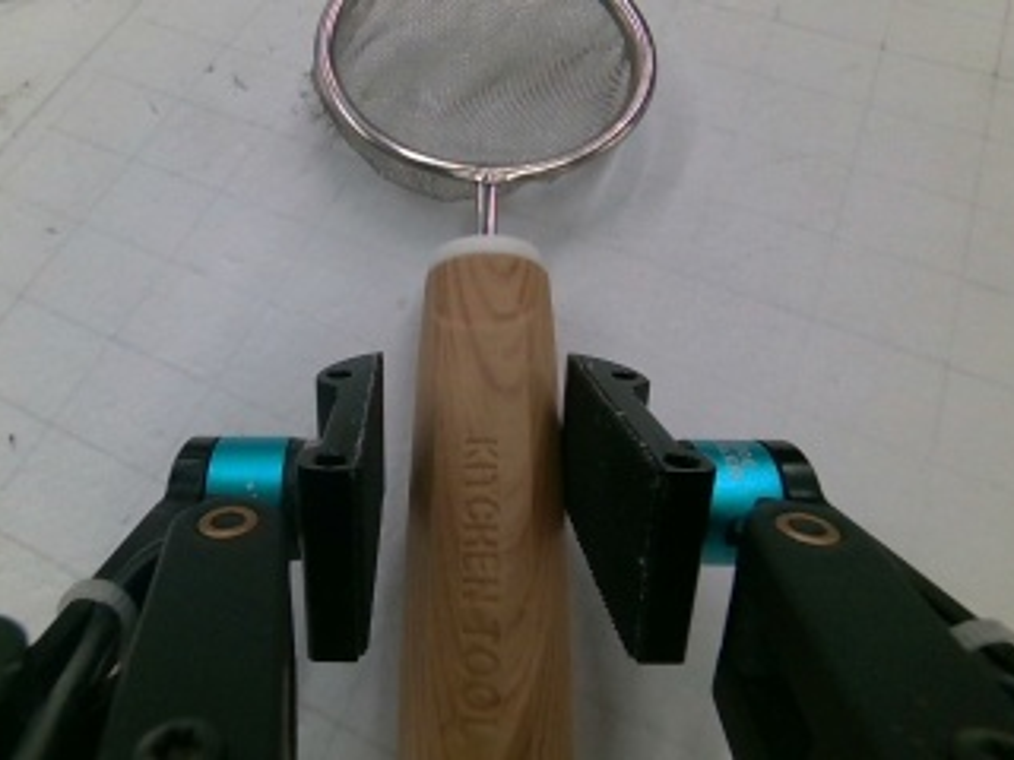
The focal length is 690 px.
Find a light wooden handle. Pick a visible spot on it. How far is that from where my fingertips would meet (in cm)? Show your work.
Where the fingertips would meet: pixel (467, 425), depth: about 11.4 cm
Light wooden handle: pixel (486, 679), depth: about 7.7 cm
Forward = object depth - fingertip depth = 7.7 - 11.4 = -3.7 cm
Right of the fingertips: about -0.1 cm
Down from the fingertips: about 2.6 cm
Distance = sqrt(forward^2 + right^2 + down^2) = sqrt((-3.7)^2 + (-0.1)^2 + 2.6^2) = 4.5 cm
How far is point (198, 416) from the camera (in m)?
0.127
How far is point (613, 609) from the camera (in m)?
0.078
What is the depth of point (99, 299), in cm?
13.9
